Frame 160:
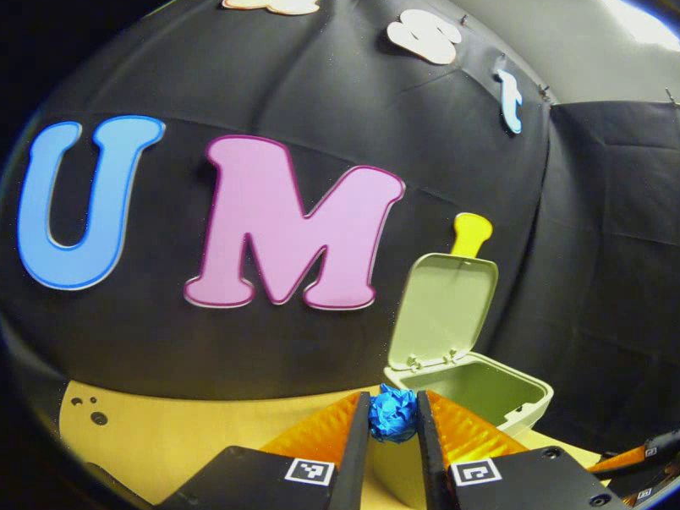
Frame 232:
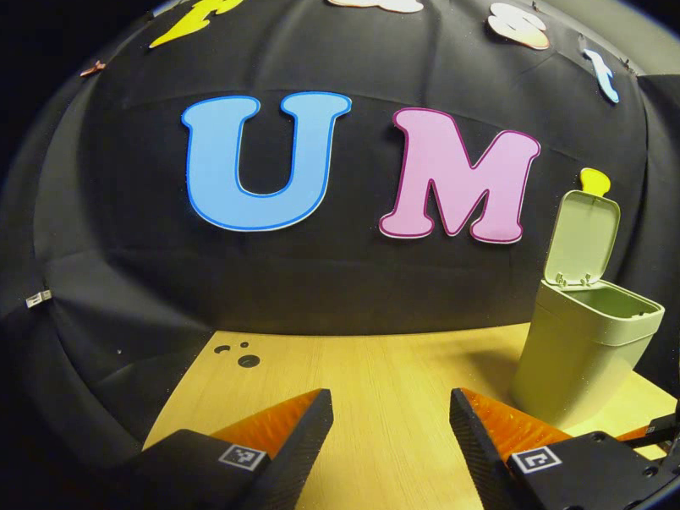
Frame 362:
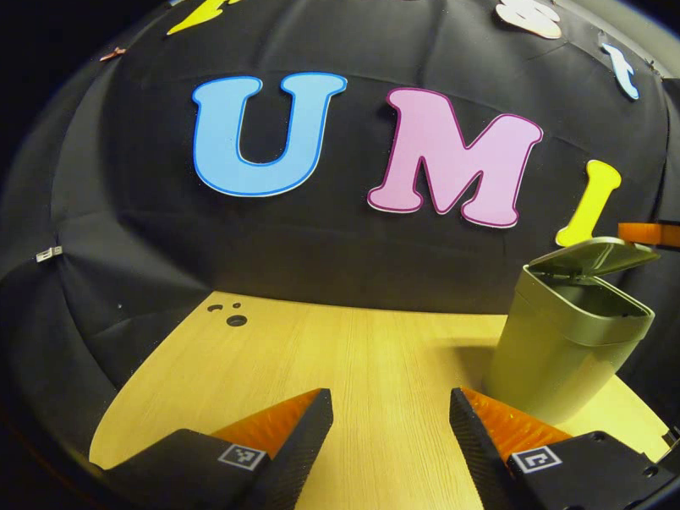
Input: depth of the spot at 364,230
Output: 56.7 cm
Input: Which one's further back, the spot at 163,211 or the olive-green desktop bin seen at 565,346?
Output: the spot at 163,211
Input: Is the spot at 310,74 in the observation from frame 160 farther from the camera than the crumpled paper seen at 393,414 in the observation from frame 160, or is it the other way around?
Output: the spot at 310,74 in the observation from frame 160
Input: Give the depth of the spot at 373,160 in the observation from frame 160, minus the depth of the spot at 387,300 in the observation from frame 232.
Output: -12.9 cm
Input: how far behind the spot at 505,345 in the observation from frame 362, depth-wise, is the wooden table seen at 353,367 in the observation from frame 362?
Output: 10.8 cm
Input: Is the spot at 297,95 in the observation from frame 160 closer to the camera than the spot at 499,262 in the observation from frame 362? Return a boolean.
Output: true
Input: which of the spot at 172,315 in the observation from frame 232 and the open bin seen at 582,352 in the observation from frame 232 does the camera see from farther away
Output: the spot at 172,315 in the observation from frame 232
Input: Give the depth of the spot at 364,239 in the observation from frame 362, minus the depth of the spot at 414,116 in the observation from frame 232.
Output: 13.4 cm
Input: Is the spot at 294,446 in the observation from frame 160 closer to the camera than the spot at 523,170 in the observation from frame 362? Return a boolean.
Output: true
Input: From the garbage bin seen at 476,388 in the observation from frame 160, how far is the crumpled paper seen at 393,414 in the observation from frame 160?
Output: 37.4 cm
